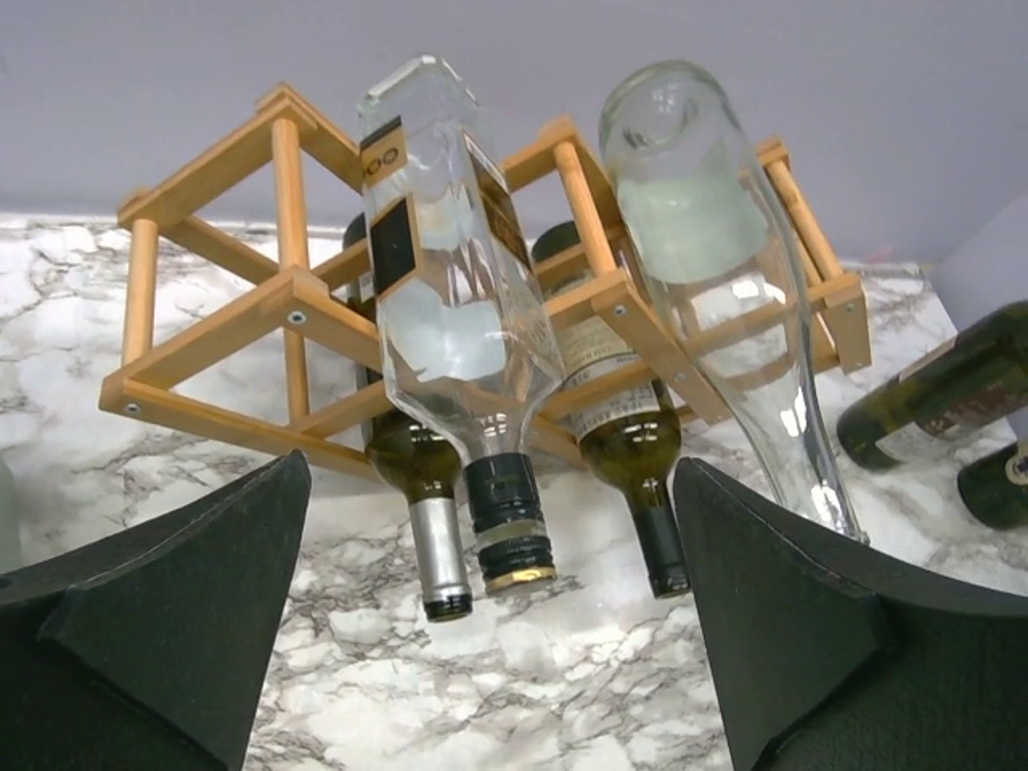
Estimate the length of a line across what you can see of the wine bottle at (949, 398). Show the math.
True span: about 7.5 cm
Opposite edges: (924, 356), (971, 434)
Span in the image = sqrt((971 - 924)^2 + (434 - 356)^2) = 91 px
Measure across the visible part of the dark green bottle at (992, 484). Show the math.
True span: about 7.4 cm
Opposite edges: (992, 453), (992, 527)
Span in the image = 527 - 453 = 74 px
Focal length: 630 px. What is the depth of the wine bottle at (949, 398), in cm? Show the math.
Distance from the camera = focal length * true span / span in the image = 630 * 7.5 / 91 = 51.9 cm
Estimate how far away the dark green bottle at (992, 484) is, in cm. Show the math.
Distance from the camera = focal length * true span / span in the image = 630 * 7.4 / 74 = 63.0 cm
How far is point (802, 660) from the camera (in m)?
0.084
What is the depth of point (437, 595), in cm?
35.6
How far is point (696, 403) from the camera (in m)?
0.446
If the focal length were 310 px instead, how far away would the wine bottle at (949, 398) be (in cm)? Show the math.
Distance from the camera = focal length * true span / span in the image = 310 * 7.5 / 91 = 25.5 cm
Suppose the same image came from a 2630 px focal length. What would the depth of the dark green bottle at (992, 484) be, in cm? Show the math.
Distance from the camera = focal length * true span / span in the image = 2630 * 7.4 / 74 = 263.0 cm
